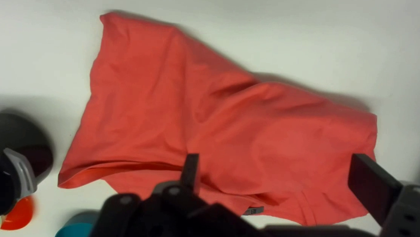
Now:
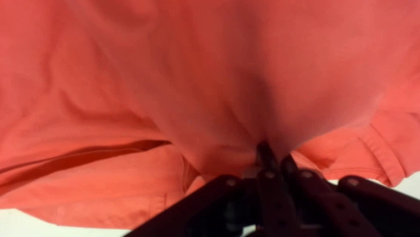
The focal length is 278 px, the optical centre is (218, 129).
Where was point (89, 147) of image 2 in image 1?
[163, 162]
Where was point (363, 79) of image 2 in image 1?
[297, 170]
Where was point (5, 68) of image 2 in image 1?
[144, 117]
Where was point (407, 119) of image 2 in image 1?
[320, 195]
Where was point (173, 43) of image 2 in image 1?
[224, 133]
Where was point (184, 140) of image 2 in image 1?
[214, 173]
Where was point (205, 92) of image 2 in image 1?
[230, 156]
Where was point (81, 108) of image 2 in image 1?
[169, 144]
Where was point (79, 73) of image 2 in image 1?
[175, 129]
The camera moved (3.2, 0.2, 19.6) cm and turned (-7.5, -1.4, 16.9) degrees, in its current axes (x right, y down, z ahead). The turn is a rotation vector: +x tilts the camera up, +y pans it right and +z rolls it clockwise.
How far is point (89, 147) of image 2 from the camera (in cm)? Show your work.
Same point in image 1: (163, 162)
Lens distortion: small
With the camera's turn undone = (163, 162) rotated by (7.5, 1.4, -16.9) degrees = (177, 139)
Disparity in x = 177 - 89 = 88 px
Pixels from centre = 177 - 218 = -41 px
Depth = (focal length * move right - pixels from centre * move ahead) / disparity = (278 * 3.2 - (-41) * 19.6) / 88 = (889.6 - (-803.6)) / 88 = 1693.2 / 88 = 19.2 cm
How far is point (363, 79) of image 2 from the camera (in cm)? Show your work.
Same point in image 1: (297, 170)
Lens distortion: small
With the camera's turn undone = (297, 170) rotated by (7.5, 1.4, -16.9) degrees = (307, 108)
Disparity in x = 307 - 363 = -56 px
Pixels from centre = 307 - 218 = 89 px
Depth = (focal length * move right - pixels from centre * move ahead) / disparity = (278 * 3.2 - 89 * 19.6) / (-56) = (889.6 - 1744.4) / (-56) = -854.8 / (-56) = 15.3 cm
